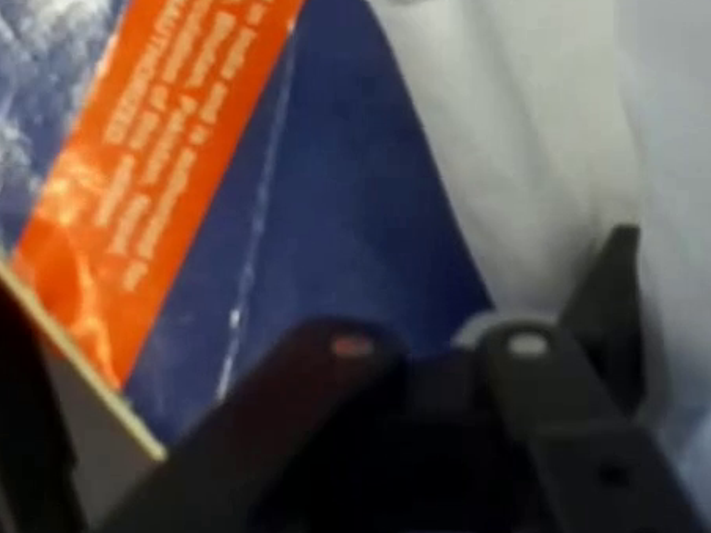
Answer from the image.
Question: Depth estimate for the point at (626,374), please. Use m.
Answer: 0.136 m.

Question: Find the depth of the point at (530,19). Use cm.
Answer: 15.7 cm.

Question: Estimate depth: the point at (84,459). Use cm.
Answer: 21.8 cm.

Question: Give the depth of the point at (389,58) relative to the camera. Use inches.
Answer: 6.9 in.

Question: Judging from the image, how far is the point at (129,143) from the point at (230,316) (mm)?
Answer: 31 mm.

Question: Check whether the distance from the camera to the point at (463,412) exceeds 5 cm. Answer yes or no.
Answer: Yes.

